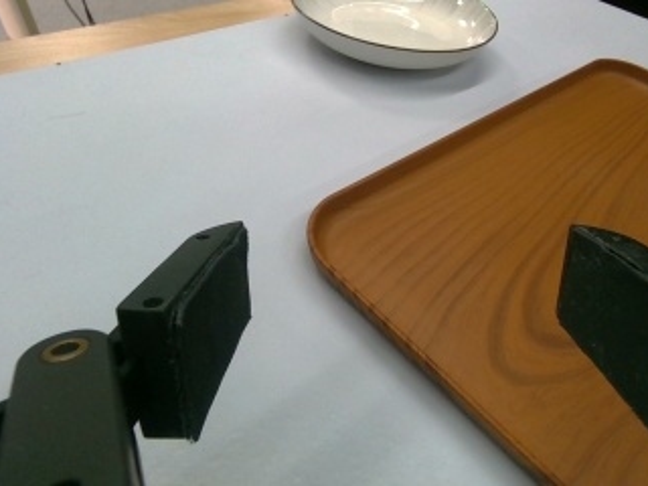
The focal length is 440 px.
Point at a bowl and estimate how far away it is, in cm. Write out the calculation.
Position in the image: (403, 35)
Edge pixels: (310, 34), (495, 34)
Size in the image = 495 − 310 = 185 px
True size ≈ 15.5 cm
Depth = focal length × true size / size in the image = 440 × 15.5 / 185 = 36.9 cm
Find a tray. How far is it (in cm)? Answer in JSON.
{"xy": [620, 154], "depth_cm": 31.1}
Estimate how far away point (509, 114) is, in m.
0.320
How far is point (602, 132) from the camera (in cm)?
33.0
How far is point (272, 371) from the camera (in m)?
0.174
